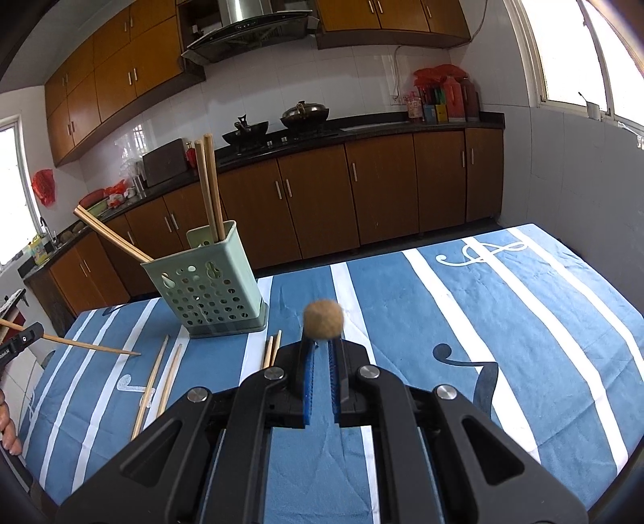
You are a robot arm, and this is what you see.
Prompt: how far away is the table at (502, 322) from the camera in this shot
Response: 250 mm

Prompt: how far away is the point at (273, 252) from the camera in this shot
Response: 1572 mm

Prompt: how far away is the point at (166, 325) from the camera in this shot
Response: 371 mm

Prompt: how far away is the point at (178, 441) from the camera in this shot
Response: 45 mm

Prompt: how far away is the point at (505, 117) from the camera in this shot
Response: 1131 mm

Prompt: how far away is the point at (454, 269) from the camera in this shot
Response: 364 mm

